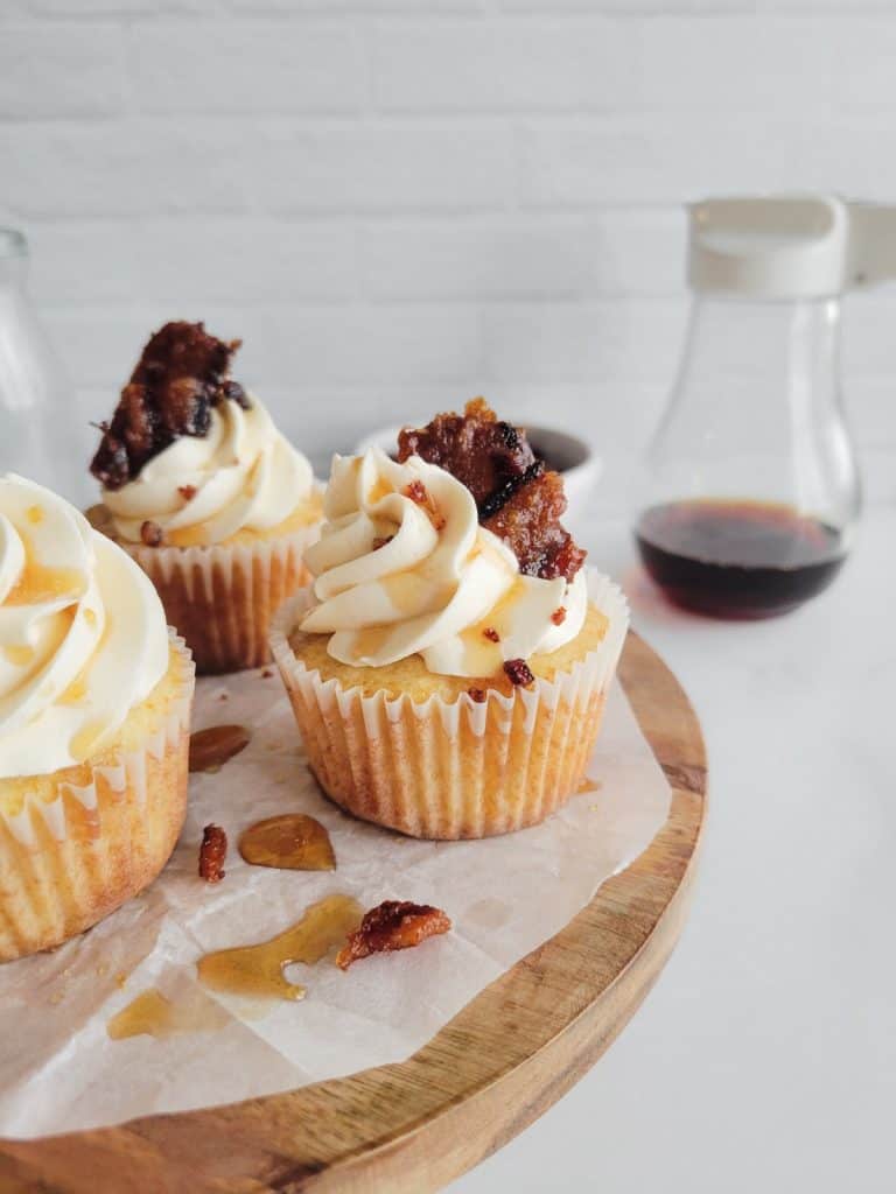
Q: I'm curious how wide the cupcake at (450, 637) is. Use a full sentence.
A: Edge to edge, the cupcake at (450, 637) spans 7.2 centimetres.
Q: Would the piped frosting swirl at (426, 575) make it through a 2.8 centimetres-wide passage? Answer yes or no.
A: No.
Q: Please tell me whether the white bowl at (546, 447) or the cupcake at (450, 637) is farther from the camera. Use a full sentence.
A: Looking at the white bowl at (546, 447) and the cupcake at (450, 637), the one further back is the white bowl.
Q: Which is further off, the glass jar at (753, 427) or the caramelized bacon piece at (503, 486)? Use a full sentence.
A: Between the glass jar at (753, 427) and the caramelized bacon piece at (503, 486), the object deeper in the scene is the glass jar.
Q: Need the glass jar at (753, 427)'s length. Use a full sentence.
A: The true length of the glass jar at (753, 427), not its pixel size, is 12.0 centimetres.
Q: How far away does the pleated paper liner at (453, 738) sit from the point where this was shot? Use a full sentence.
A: The distance between the lens and the pleated paper liner at (453, 738) is 34.1 centimetres.
